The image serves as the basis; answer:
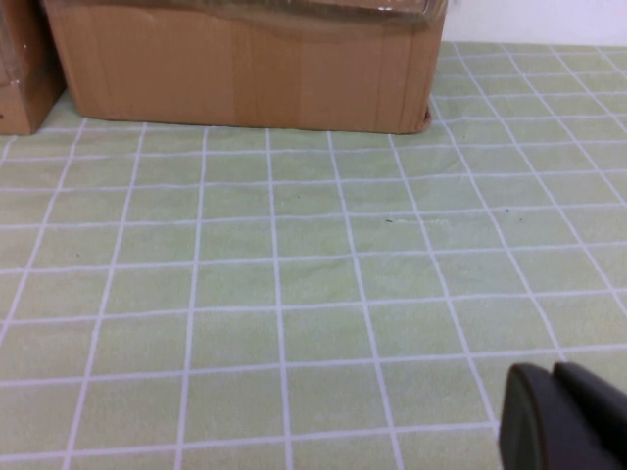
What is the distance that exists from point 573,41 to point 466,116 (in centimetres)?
20.9

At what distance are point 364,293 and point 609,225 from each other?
0.602 ft

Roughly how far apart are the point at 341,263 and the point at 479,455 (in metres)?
0.138

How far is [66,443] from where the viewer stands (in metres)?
0.272

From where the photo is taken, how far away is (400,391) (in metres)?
0.301

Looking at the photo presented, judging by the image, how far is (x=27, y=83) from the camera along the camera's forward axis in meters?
0.444

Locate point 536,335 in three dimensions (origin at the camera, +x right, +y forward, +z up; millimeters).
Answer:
(124, 331, -48)

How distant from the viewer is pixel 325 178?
0.431 m

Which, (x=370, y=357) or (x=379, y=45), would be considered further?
(x=379, y=45)

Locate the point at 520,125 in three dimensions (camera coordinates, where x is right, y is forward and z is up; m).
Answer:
(0.173, 0.495, 0.101)

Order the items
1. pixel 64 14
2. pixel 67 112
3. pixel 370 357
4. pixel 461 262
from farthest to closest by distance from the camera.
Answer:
1. pixel 67 112
2. pixel 64 14
3. pixel 461 262
4. pixel 370 357

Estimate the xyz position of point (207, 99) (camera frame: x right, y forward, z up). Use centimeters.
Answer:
(-8.1, 46.1, 11.5)

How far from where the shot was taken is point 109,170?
42.8cm

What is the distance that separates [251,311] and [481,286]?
0.453 feet

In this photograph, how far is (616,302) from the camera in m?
0.352

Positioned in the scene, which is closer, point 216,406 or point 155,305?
point 216,406

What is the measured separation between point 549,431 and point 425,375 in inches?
8.79

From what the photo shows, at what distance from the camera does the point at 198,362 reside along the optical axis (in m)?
0.308

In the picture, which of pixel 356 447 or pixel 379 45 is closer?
pixel 356 447

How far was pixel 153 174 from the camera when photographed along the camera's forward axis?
0.427 m

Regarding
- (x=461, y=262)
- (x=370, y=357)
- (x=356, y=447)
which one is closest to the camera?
(x=356, y=447)

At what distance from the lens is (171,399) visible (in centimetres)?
29.2

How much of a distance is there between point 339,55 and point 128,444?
0.297m
